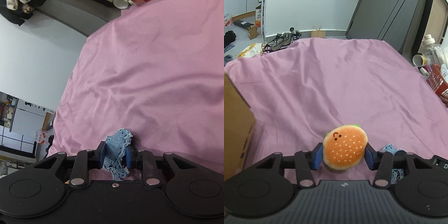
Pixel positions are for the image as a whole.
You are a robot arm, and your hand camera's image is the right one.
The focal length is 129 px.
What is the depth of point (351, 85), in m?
0.250
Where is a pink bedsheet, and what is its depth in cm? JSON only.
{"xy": [345, 82], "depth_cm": 25.0}
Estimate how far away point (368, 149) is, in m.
0.126
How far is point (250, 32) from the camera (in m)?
0.810
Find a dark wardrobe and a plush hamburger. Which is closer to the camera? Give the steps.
Dark wardrobe: pixel (379, 18), depth ≈ 87.2 cm
Plush hamburger: pixel (345, 148), depth ≈ 13.3 cm
Comparison: 13.3 < 87.2
Closer: plush hamburger
